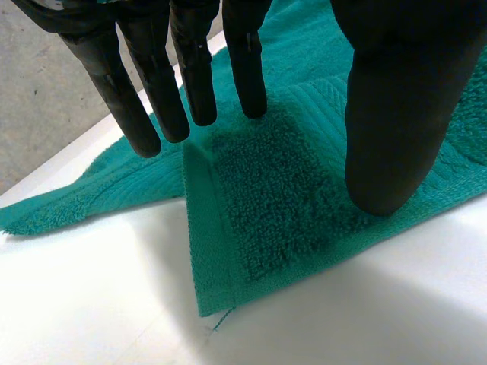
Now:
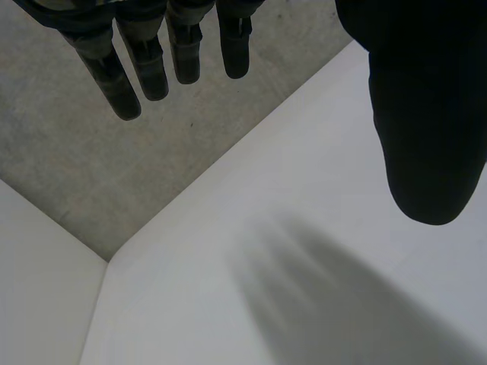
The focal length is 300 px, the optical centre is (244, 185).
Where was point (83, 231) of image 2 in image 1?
out of view
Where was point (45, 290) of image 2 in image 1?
out of view
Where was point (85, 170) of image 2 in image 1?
out of view
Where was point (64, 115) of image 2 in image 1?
out of view
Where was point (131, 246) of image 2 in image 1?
out of view
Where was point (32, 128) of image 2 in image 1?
out of view
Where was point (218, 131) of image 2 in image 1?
[74, 104]
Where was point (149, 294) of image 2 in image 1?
out of view
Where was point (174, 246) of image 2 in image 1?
out of view
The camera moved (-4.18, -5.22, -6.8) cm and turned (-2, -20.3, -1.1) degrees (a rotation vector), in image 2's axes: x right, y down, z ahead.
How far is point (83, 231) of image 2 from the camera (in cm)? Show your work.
Match in image 1: out of view, so can't triangulate
Estimated depth: about 66.8 cm
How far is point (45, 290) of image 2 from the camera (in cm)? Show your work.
Match in image 1: out of view, so can't triangulate
Estimated depth: about 46.7 cm
